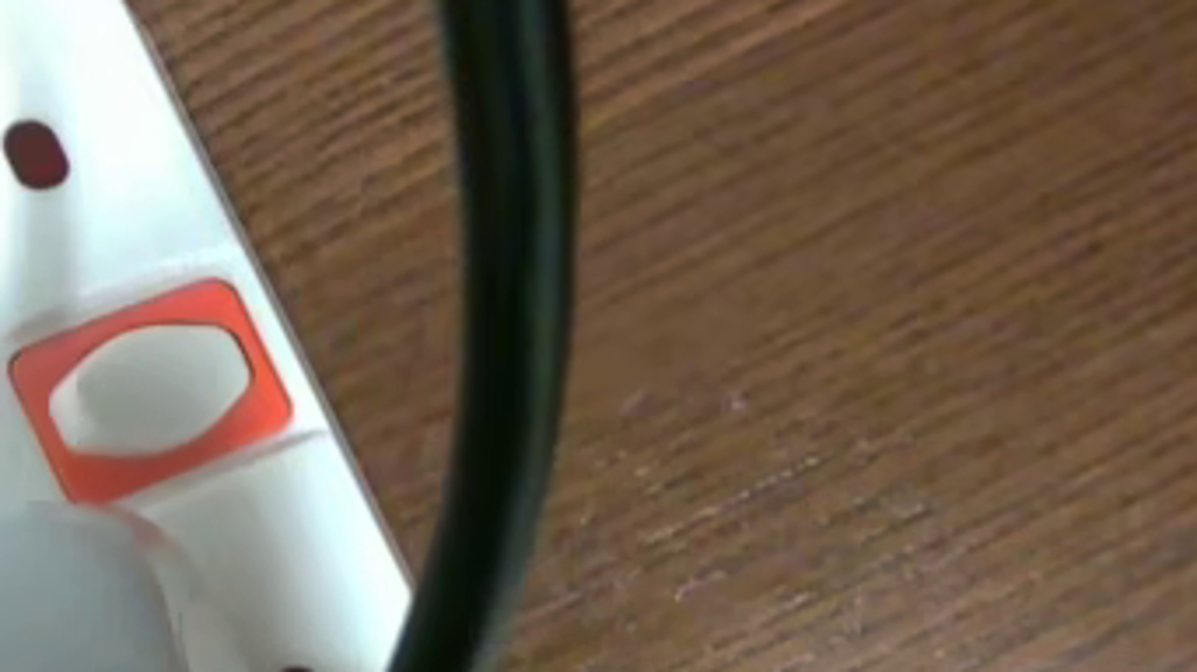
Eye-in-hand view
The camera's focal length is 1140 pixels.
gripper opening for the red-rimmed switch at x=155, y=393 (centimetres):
1.5
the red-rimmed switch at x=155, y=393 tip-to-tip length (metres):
0.021
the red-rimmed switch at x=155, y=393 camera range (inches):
4.0
